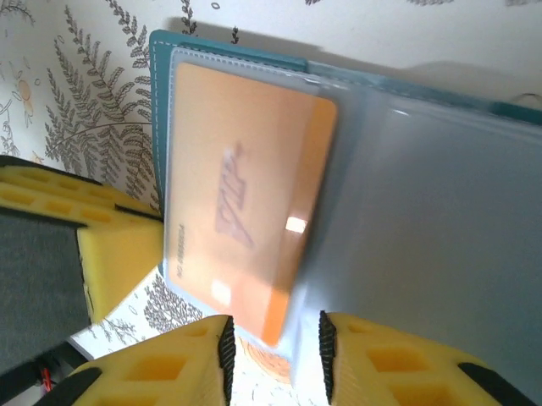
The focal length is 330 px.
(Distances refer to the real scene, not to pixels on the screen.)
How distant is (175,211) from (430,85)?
9.1 centimetres

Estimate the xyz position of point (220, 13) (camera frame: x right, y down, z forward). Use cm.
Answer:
(-1.6, -5.7, 10.0)

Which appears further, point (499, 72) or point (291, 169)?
point (291, 169)

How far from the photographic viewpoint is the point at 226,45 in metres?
0.100

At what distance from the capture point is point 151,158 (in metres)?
0.139

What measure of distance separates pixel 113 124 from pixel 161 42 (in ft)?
0.176

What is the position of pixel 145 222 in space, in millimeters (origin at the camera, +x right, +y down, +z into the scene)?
(-48, 8, 125)

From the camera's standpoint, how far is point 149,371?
7.0 cm

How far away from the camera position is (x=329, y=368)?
0.285 ft

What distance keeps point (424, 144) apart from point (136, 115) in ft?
0.369

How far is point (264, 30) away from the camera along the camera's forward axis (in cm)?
9.3

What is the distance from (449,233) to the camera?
0.077 m

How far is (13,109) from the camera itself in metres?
0.203

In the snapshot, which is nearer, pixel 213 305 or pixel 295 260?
pixel 295 260

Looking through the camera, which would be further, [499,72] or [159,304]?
[159,304]

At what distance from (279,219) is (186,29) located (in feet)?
0.230

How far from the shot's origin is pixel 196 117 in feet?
0.335

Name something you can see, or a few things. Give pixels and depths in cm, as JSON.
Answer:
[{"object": "orange card", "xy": [246, 186], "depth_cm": 10.0}]
